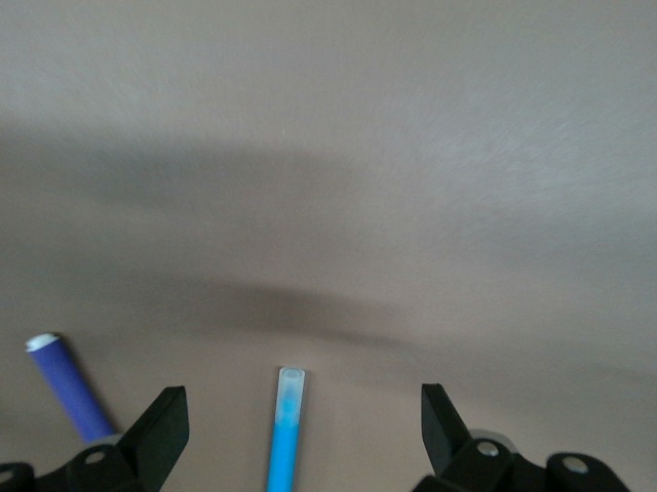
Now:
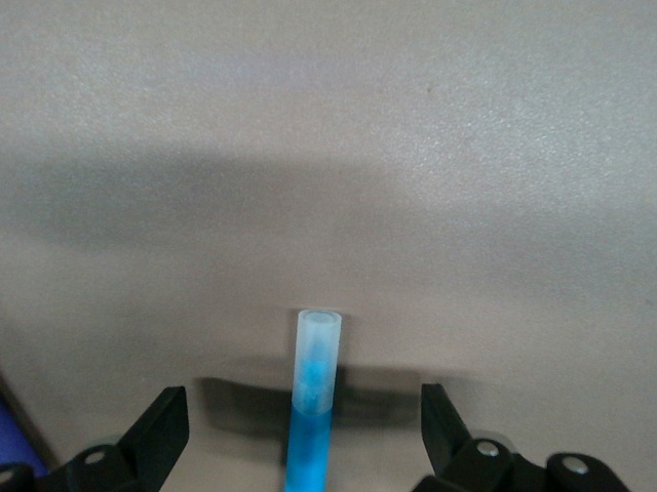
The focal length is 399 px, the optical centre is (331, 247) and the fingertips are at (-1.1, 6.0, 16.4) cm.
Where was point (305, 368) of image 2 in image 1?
[283, 402]
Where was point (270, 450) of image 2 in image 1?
[255, 460]
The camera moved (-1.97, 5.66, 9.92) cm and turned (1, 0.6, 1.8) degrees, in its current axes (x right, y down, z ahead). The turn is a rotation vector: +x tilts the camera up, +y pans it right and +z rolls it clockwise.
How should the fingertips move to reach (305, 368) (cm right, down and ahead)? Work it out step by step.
In image 1: (283, 402)
Lens distortion: small
Corrected for the turn = (283, 402) rotated by (-1, -0.6, -1.8) degrees = (283, 412)
Parallax in y = 412 - 368 = 44 px
Pixels from centre = 412 - 247 = 165 px
Depth = (focal length × move down - pixels from centre × move ahead) / parallax = (399 × 5.66 - 165 × 9.92) / 44 = (2258.34 - 1636.8) / 44 = 621.54 / 44 = 14.1 cm
Right of the camera = (x - centre x) × depth / focal length = (305 - 331) × 14.1 / 399 = -0.9 cm
Down from the camera = (y - centre y) × depth / focal length = (368 - 247) × 14.1 / 399 = 4.3 cm
From the fingertips = (right, down, depth) - fingertips = (-0.9, 4.3, 14.1) - (-1.1, 6.0, 16.4) = (0.2, -1.7, -2.3) cm
If I closed now, would that point be between the fingertips? no
